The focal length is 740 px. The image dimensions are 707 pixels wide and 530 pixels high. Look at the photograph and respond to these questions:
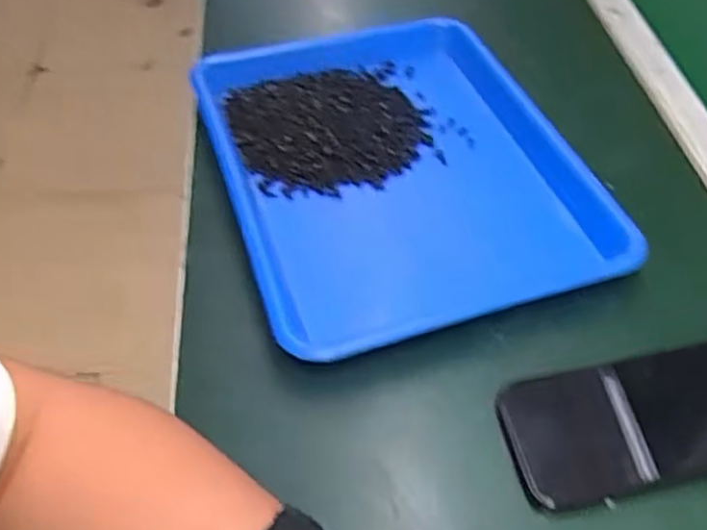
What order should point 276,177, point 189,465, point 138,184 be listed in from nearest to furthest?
point 189,465 < point 276,177 < point 138,184

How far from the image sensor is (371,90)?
62.8cm

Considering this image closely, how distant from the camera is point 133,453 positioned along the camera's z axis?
0.342 m

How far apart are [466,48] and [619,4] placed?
8.30 inches

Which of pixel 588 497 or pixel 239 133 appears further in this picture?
pixel 239 133

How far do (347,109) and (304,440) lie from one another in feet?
0.947

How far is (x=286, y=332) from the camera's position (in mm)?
435

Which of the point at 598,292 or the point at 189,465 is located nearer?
the point at 189,465

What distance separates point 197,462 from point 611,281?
27.0 centimetres

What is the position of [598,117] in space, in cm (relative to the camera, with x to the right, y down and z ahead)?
(23.6, -14.2, 69.1)

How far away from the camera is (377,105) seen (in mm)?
609

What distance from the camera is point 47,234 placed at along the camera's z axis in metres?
1.938

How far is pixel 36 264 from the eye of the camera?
1965 millimetres

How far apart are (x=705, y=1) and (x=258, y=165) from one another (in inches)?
43.43

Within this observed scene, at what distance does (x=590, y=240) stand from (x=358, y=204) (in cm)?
17.4

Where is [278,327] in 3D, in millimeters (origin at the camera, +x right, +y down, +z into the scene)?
(-43, 37, 439)

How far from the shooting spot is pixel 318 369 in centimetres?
45.2

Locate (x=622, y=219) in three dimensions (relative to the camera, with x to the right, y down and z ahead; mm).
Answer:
(182, -31, 483)

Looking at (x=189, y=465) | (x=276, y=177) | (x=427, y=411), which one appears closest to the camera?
(x=189, y=465)

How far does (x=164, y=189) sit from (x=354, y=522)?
4.852 feet

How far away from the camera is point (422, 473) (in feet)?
1.312

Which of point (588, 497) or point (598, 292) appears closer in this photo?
point (588, 497)

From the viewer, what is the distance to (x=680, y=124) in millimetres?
571
